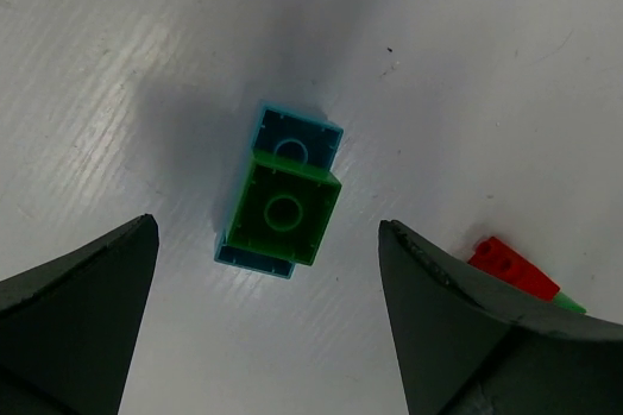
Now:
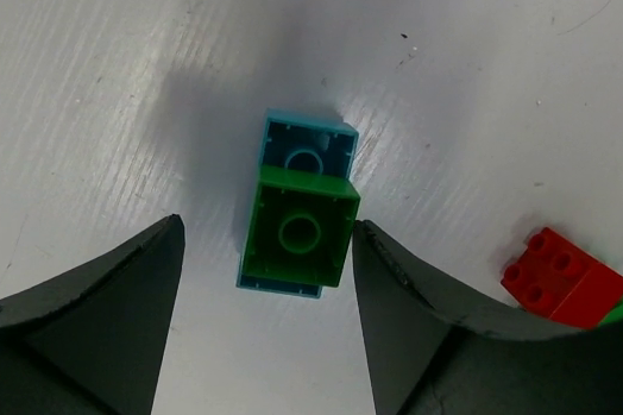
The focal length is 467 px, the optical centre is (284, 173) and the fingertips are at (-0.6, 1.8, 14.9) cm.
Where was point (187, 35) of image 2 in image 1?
[195, 22]
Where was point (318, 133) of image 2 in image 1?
[307, 126]
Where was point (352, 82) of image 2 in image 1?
[338, 86]
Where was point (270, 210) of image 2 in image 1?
[258, 189]
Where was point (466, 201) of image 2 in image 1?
[427, 205]
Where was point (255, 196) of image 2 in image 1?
[247, 174]
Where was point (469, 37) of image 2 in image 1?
[444, 58]
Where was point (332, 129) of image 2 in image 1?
[320, 123]
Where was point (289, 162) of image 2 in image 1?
[278, 149]
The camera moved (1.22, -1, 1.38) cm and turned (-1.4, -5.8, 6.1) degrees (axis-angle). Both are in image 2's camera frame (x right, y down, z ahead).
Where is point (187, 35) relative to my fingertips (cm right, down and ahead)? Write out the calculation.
In image 1: (195, 22)
Lens distortion: small
Without the rotation = (195, 22) rotated by (1.4, 5.8, -6.1) degrees = (227, 20)
Shift in x = 227 − 187 = 40 px
Pixels from centre = 227 − 284 = -57 px
Depth = (focal length × move right − pixels from centre × move ahead) / shift = (467 × 1.22 − (-57) × 1.38) / 40 = (569.74 − (-78.66)) / 40 = 648.4 / 40 = 16.2 cm
Right of the camera = (x − centre x) × depth / focal length = (187 − 284) × 16.2 / 467 = -3.4 cm
Down from the camera = (y − centre y) × depth / focal length = (35 − 173) × 16.2 / 467 = -4.8 cm
From the fingertips = (right, down, depth) − fingertips = (-3.4, -4.8, 16.2) − (-0.6, 1.8, 14.9) = (-2.8, -6.6, 1.3) cm
If I closed now, would that point be between the fingertips? no
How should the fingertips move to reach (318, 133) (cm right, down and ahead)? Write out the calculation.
In image 1: (307, 126)
Lens distortion: small
Without the rotation = (307, 126) rotated by (1.4, 5.8, -6.1) degrees = (349, 109)
Shift in x = 349 − 318 = 31 px
Pixels from centre = 349 − 284 = 65 px
Depth = (focal length × move right − pixels from centre × move ahead) / shift = (467 × 1.22 − 65 × 1.38) / 31 = (569.74 − 89.7) / 31 = 480.04 / 31 = 15.5 cm
Right of the camera = (x − centre x) × depth / focal length = (318 − 284) × 15.5 / 467 = 1.1 cm
Down from the camera = (y − centre y) × depth / focal length = (133 − 173) × 15.5 / 467 = -1.3 cm
From the fingertips = (right, down, depth) − fingertips = (1.1, -1.3, 15.5) − (-0.6, 1.8, 14.9) = (1.7, -3.1, 0.6) cm
If I closed now, would that point be between the fingertips? no
